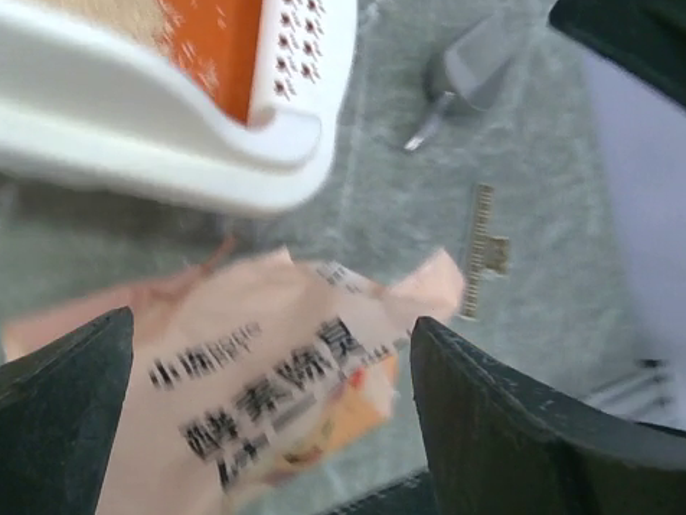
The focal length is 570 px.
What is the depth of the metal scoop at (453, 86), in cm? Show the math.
Real size ~ 6.8 cm
Edges: (432, 58), (474, 113)
Size in pixels = sqrt((474 - 432)**2 + (113 - 58)**2) = 69 px
Depth = focal length * real size / size in pixels = 570 * 6.8 / 69 = 56.2 cm
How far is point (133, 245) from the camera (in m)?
0.39
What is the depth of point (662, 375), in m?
0.74
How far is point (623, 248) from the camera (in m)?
0.74
